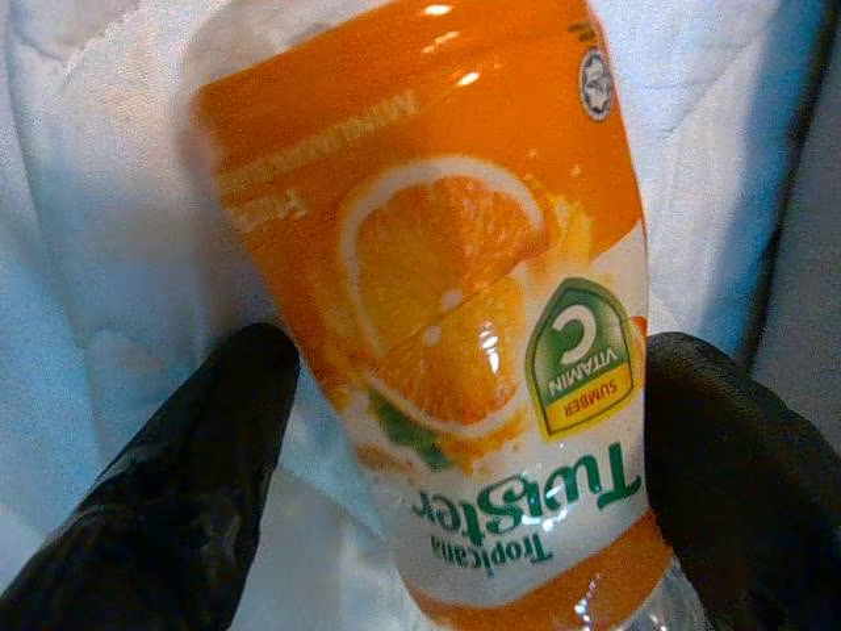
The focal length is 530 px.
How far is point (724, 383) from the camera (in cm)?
7.1
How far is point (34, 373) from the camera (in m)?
0.09
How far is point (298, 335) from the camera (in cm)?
6.8
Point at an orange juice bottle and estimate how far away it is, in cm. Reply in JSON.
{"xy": [427, 184], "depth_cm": 6.1}
